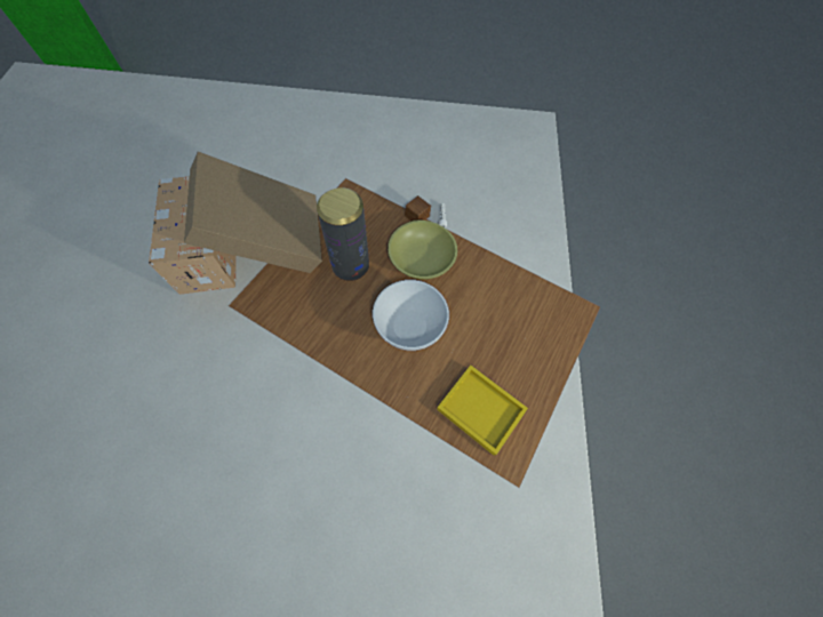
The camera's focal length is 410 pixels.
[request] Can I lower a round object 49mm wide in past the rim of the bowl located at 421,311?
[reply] yes
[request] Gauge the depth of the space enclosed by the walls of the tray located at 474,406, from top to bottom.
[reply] 9mm
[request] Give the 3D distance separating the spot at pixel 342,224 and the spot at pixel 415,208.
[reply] 173mm
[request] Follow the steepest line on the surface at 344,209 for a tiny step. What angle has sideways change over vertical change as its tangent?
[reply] 90 degrees
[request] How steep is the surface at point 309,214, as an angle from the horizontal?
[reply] 38 degrees
